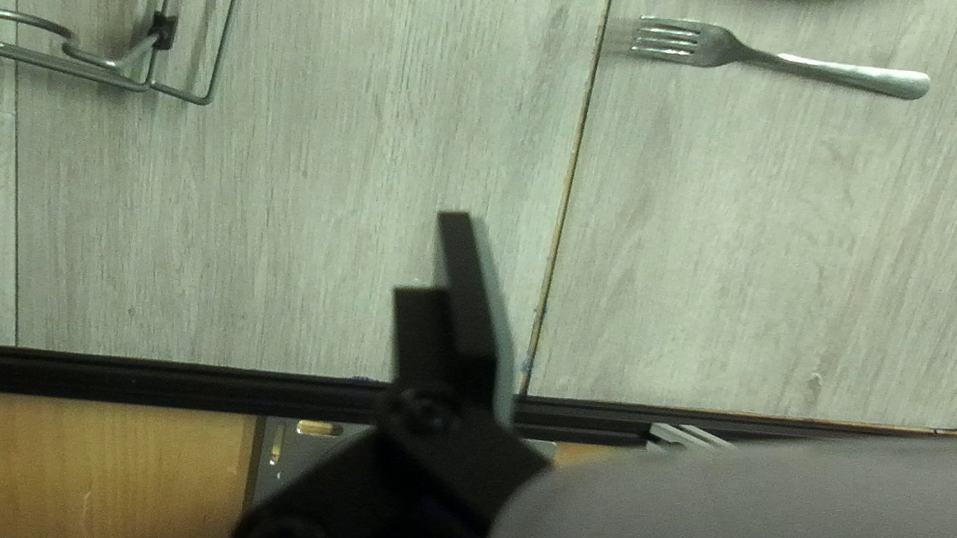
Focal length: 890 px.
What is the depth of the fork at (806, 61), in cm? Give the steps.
Real span ≈ 17.2 cm
Edge pixels: (634, 33), (929, 82)
Span in the image = sqrt((929 - 634)^2 + (82 - 33)^2) = 299 px
Depth = focal length * real span / span in the image = 890 * 17.2 / 299 = 51.2 cm
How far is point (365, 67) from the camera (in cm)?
48.1
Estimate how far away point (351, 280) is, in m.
0.525
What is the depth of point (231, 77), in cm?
47.9
